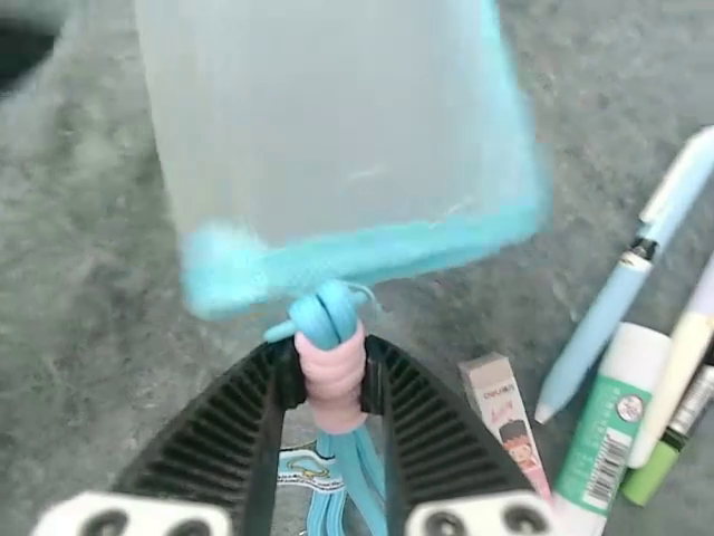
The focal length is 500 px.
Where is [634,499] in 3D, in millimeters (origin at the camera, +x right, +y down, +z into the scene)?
(105, 91, 198)

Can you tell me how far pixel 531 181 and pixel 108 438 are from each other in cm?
19.5

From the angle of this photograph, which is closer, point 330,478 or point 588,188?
point 330,478

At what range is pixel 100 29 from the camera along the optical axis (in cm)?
19.8

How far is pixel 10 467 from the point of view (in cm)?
18.4

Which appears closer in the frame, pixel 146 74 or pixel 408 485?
pixel 408 485

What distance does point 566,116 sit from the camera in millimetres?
218

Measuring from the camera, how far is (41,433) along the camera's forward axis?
186 mm

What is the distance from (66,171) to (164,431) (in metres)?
0.14

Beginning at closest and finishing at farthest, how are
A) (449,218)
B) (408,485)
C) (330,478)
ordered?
(408,485)
(330,478)
(449,218)

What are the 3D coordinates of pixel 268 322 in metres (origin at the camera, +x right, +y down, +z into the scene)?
(-0.038, 0.021, 0.194)

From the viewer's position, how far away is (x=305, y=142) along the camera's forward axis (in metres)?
0.20

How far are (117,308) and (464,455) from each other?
151 mm

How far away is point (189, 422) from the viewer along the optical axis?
9.5cm

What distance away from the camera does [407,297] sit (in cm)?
20.5

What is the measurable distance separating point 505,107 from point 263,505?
183 millimetres

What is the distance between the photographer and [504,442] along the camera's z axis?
7.23 inches

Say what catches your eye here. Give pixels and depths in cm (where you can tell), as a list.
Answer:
- knotted blue cord (324, 315)
- pink bead (333, 391): 12.5 cm
- green-and-white glue stick (608, 436): 18.9 cm
- small carton (503, 423): 18.4 cm
- pouch (335, 123): 20.3 cm
